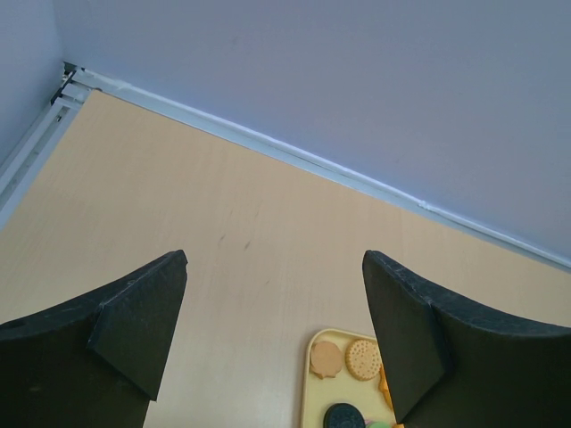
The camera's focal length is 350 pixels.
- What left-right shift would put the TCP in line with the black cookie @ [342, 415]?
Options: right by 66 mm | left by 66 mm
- right by 66 mm
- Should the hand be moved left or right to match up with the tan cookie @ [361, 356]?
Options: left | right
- right
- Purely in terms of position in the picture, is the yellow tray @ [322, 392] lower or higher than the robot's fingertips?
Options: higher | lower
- lower
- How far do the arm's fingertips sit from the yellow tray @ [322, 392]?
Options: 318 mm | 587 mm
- 318 mm
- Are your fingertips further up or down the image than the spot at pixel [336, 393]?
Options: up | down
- up
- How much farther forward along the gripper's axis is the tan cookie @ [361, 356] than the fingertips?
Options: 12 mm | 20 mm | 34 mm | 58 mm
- 58 mm
